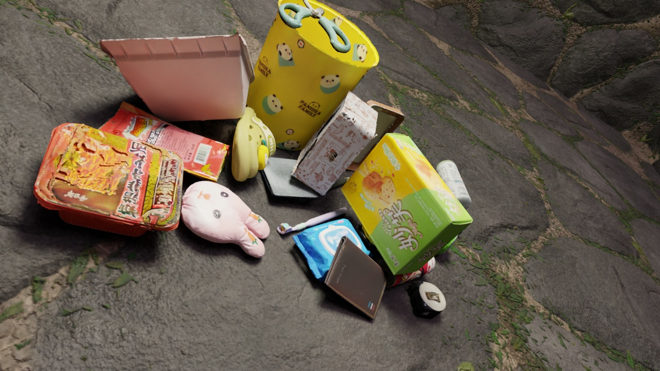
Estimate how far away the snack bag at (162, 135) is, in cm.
81.6
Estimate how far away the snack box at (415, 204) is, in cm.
85.3
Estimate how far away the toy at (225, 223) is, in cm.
77.5
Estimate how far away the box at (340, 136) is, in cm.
98.0
